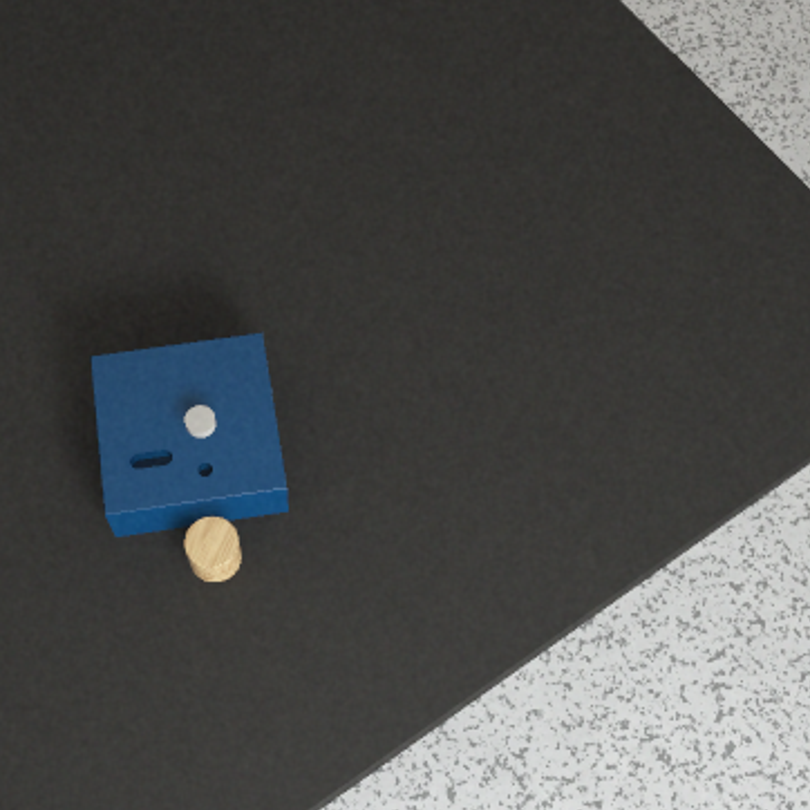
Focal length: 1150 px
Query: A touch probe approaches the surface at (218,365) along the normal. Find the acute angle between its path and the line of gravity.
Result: 0 degrees
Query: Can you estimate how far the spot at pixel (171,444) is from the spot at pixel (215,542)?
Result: 0.071 metres
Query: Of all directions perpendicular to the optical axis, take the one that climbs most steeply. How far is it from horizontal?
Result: 25 degrees
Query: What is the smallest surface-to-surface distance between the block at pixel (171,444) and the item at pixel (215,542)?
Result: 0.007 metres
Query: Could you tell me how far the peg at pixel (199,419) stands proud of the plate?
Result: 0.007 metres
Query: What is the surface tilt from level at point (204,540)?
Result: 0 degrees
